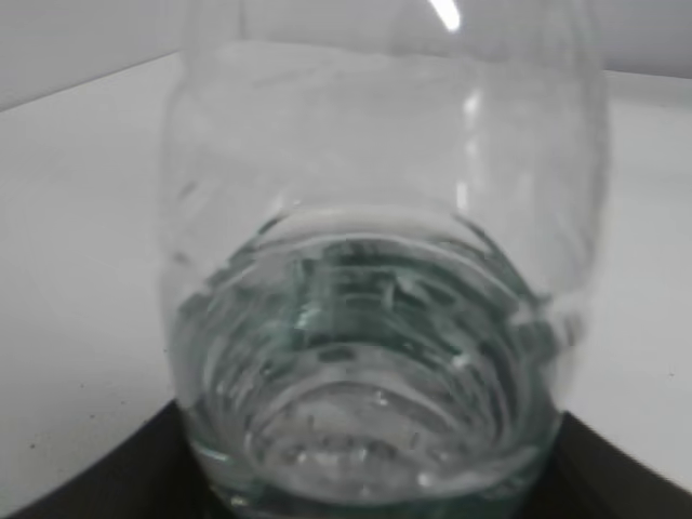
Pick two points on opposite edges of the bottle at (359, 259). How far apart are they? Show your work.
True size ≈ 20.5 cm
Edge pixels: (167, 259), (594, 259)
Size in the image = 594 - 167 = 427 px
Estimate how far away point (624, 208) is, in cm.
30.1
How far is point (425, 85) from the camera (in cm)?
45.2
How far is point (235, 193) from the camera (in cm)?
30.9
